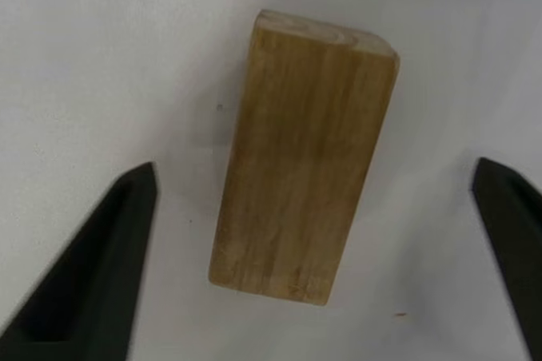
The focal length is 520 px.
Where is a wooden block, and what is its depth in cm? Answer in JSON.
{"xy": [320, 81], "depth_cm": 10.3}
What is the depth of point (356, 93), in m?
0.10
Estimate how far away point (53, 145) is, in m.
0.14
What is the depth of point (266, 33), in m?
0.10
